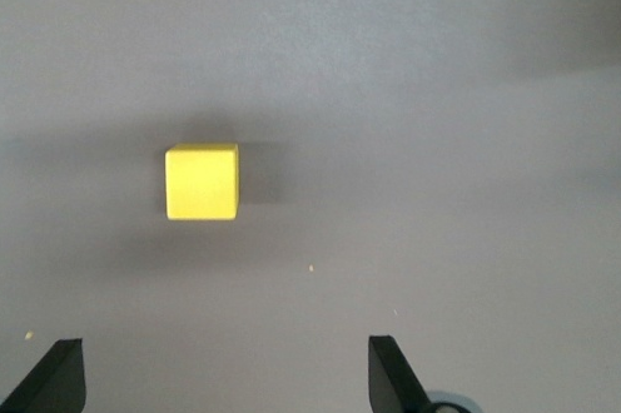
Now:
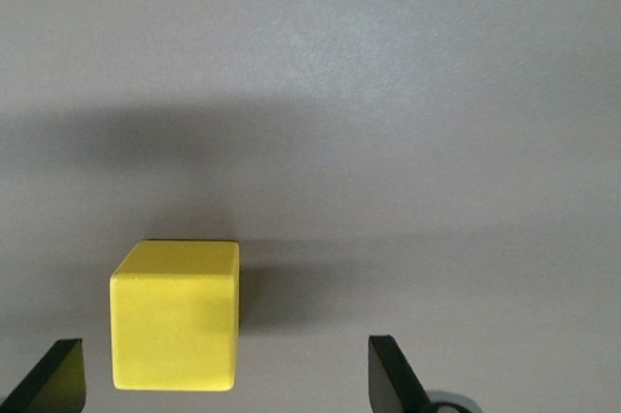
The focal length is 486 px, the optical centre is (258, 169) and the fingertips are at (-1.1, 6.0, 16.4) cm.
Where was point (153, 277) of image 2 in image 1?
[191, 151]
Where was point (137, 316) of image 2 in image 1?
[181, 174]
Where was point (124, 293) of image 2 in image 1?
[174, 160]
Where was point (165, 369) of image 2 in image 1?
[197, 206]
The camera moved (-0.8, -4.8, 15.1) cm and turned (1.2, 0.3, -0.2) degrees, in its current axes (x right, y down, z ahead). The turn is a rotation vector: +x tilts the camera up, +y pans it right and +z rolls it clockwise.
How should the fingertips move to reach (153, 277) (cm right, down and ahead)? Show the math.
Match in image 1: (191, 151)
Lens distortion: small
With the camera's turn undone = (191, 151) rotated by (-1.2, -0.3, 0.2) degrees = (188, 161)
Parallax in y = 161 - 277 = -116 px
Pixels from centre = 161 - 169 = -8 px
Depth = (focal length * move down - pixels from centre * move ahead) / parallax = (486 * (-4.8) - (-8) * 15.1) / (-116) = (-2332.8 - (-120.8)) / (-116) = -2212 / (-116) = 19.1 cm
Right of the camera = (x - centre x) * depth / focal length = (153 - 258) * 19.1 / 486 = -4.1 cm
Down from the camera = (y - centre y) * depth / focal length = (277 - 169) * 19.1 / 486 = 4.2 cm
From the fingertips = (right, down, depth) - fingertips = (-4.1, 4.2, 19.1) - (-1.1, 6.0, 16.4) = (-3.0, -1.8, 2.7) cm
Between the fingers? no
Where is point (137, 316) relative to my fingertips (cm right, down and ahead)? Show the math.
Match in image 1: (181, 174)
Lens distortion: small
With the camera's turn undone = (181, 174) rotated by (-1.2, -0.3, 0.2) degrees = (178, 184)
Parallax in y = 184 - 316 = -132 px
Pixels from centre = 184 - 169 = 15 px
Depth = (focal length * move down - pixels from centre * move ahead) / parallax = (486 * (-4.8) - 15 * 15.1) / (-132) = (-2332.8 - 226.5) / (-132) = -2559.3 / (-132) = 19.4 cm
Right of the camera = (x - centre x) * depth / focal length = (137 - 258) * 19.4 / 486 = -4.8 cm
Down from the camera = (y - centre y) * depth / focal length = (316 - 169) * 19.4 / 486 = 5.9 cm
From the fingertips = (right, down, depth) - fingertips = (-4.8, 5.9, 19.4) - (-1.1, 6.0, 16.4) = (-3.7, -0.1, 3.0) cm
Between the fingers? no
